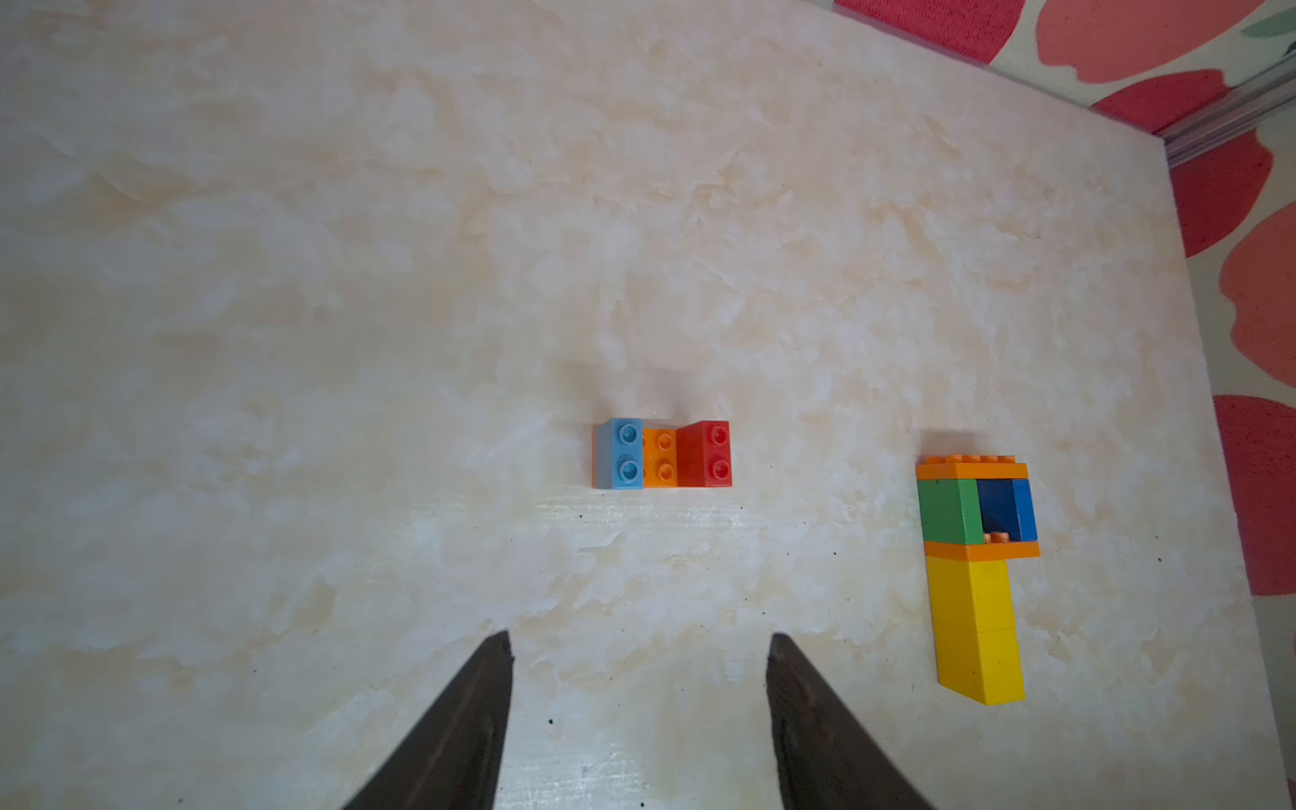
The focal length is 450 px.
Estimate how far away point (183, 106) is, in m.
0.23
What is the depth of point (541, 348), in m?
0.26
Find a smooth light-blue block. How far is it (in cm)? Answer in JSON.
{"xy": [618, 437], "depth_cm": 21.7}
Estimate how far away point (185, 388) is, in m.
0.21
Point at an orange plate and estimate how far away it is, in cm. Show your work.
Position in the image: (983, 552)
Endpoints: (925, 552), (1039, 551)
Size in the image = √((1039 - 925)² + (552 - 551)²) = 114 px
Physical size ≈ 7.2 cm
Depth = focal length · physical size / size in the image = 450 · 7.2 / 114 = 28.4 cm
